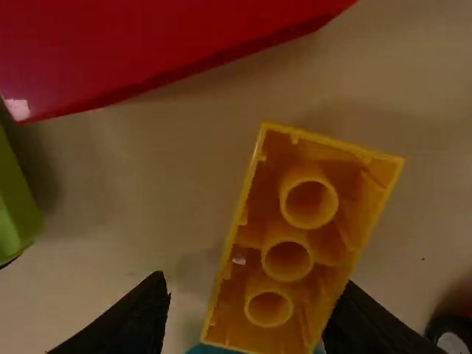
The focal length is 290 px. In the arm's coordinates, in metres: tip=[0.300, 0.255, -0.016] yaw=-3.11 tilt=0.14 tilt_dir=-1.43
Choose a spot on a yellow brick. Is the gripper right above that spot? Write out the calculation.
Yellow brick: pixel (288, 262)
Spot straight below the gripper: (243, 284)
Offset right in the image: about 0.013 m
Offset up in the image: about 0.017 m
Image right, in the arm's axes = (cos(yaw), sin(yaw)) = (cos(-3.11), sin(-3.11)) = (-1.000, -0.032)
Image up, in the arm's axes = (-sin(yaw), cos(yaw)) = (0.032, -1.000)
Move = offset right * image right + offset up * image up = 0.013 * (-1.000, -0.032) + 0.017 * (0.032, -1.000) = (-0.012, -0.017) m
New position = tip + move = (0.300, 0.255) + (-0.012, -0.017) = (0.288, 0.238) m
Length of the move = sqrt((-0.012)^2 + (-0.017)^2) = 0.021 m
Lined up (within 0.02 m)? 0.021 >= 0.02, so no
